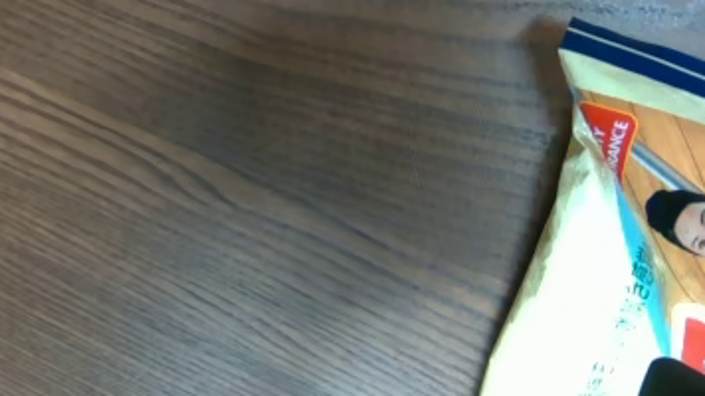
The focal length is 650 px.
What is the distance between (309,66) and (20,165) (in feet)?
0.42

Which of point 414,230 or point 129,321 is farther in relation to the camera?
point 129,321

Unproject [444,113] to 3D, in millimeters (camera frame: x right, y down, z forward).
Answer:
(31, -30, 228)

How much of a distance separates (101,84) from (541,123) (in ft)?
0.53

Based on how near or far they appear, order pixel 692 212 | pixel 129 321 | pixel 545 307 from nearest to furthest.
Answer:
pixel 692 212
pixel 545 307
pixel 129 321

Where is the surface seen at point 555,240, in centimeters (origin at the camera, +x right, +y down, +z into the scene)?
(6.9, 1.4, 23.1)

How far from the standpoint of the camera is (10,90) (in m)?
0.24

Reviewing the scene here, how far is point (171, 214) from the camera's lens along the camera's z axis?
251 millimetres

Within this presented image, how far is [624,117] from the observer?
21.3cm

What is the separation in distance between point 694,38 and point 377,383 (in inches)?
6.49

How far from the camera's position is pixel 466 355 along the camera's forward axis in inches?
9.90

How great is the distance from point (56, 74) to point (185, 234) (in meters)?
0.08

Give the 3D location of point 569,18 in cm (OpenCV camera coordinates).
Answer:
(7.0, -5.9, 21.5)

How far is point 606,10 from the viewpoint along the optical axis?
0.21 metres

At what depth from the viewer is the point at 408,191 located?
23.7 centimetres

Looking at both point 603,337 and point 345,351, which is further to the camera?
point 345,351

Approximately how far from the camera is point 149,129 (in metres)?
0.24

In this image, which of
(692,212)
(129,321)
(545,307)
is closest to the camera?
(692,212)

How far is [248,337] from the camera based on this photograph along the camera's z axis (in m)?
0.26

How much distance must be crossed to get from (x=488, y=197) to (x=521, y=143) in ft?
0.07

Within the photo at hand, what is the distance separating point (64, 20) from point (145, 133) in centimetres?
5.3

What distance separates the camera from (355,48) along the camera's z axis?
225mm
